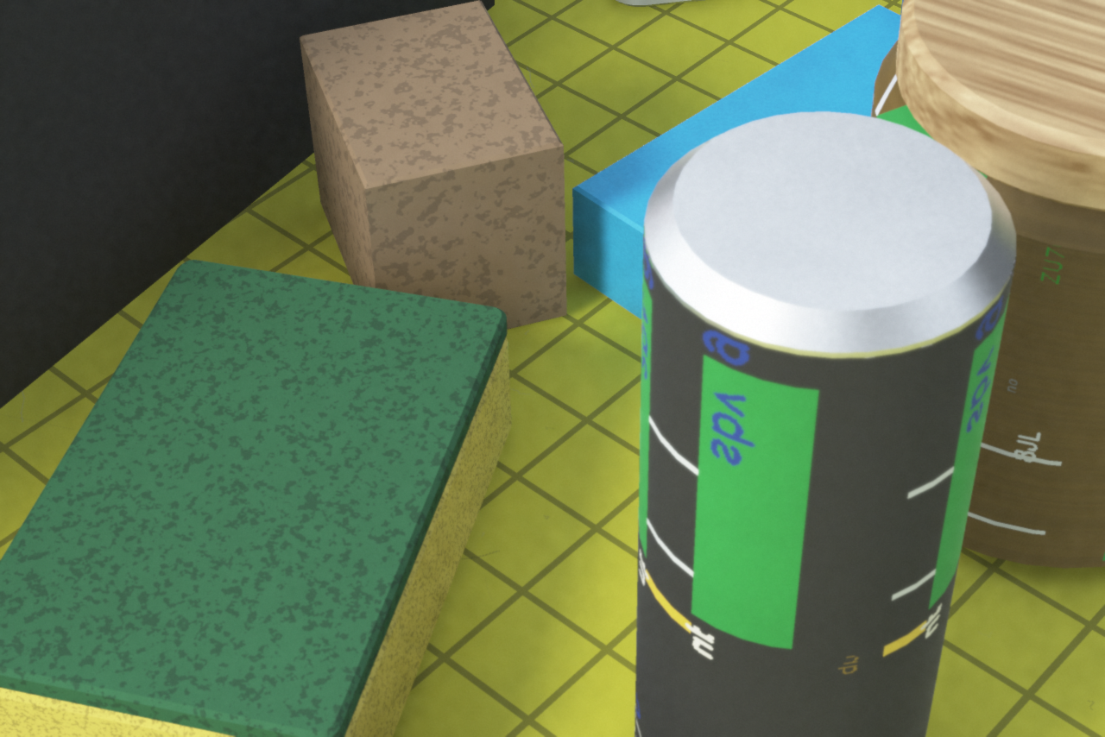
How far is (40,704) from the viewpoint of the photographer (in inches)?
13.75

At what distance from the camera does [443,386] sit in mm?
396

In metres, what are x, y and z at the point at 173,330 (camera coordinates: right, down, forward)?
(-0.079, -0.008, 0.409)

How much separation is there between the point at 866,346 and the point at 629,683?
0.141 meters

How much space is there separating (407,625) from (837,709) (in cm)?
9.1

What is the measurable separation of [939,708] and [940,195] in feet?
0.444

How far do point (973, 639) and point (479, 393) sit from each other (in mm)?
111

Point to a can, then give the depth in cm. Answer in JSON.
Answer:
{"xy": [810, 425], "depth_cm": 27.1}

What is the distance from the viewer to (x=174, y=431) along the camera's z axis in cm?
38.8

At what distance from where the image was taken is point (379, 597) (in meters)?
0.356

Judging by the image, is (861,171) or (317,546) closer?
(861,171)

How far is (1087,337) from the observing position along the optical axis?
35.3 centimetres

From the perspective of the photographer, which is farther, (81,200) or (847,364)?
(81,200)

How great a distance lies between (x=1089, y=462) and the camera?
1.226 feet

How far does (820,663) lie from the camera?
0.307 m

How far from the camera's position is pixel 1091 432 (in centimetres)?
36.8

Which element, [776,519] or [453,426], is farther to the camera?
[453,426]

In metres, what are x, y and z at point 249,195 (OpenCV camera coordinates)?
(-0.076, -0.044, 0.494)
